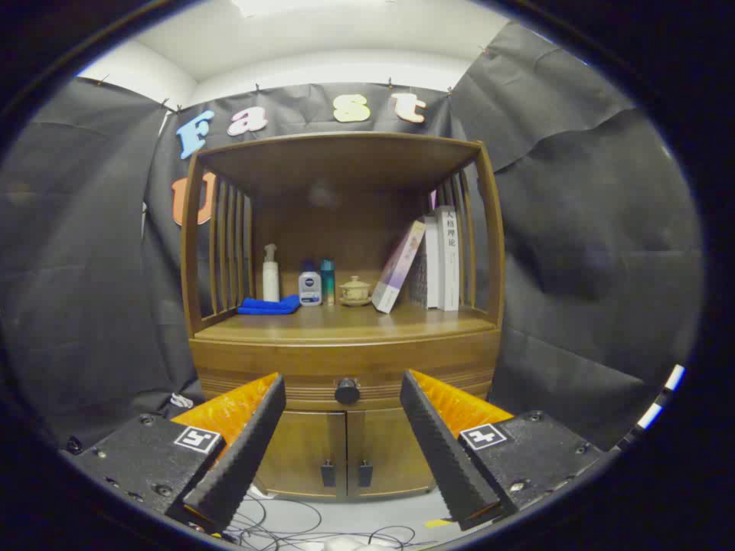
Between the point at [435, 399] and the point at [213, 428], the one lying at greater depth is the point at [435, 399].
In this image, the depth of the point at [400, 405] is roughly 35.8 cm.
Of the point at [544, 246] and the point at [207, 387], the shallower in depth is the point at [207, 387].
The depth of the point at [262, 151] is 36.8 cm.
The range from the camera to the point at [250, 213] is 63.1 cm.
